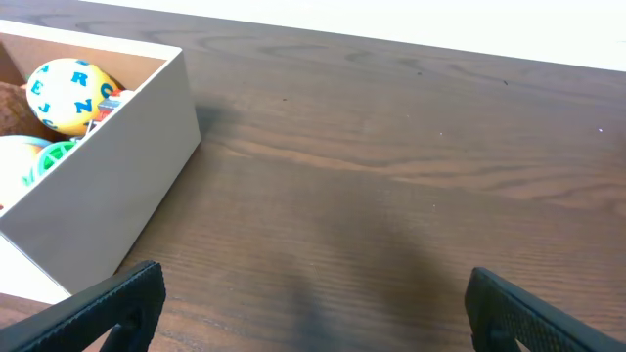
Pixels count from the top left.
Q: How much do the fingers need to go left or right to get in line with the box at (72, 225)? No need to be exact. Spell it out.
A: Left by one hundred forty millimetres
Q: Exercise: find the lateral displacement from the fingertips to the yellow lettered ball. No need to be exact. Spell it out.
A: Left by one hundred ninety-four millimetres
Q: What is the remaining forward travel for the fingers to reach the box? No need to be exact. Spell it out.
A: Eighty-three millimetres
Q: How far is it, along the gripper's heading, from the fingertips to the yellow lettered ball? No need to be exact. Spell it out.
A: One hundred eighty-seven millimetres
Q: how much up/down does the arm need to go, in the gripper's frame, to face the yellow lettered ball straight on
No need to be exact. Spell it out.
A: Up by thirty-one millimetres
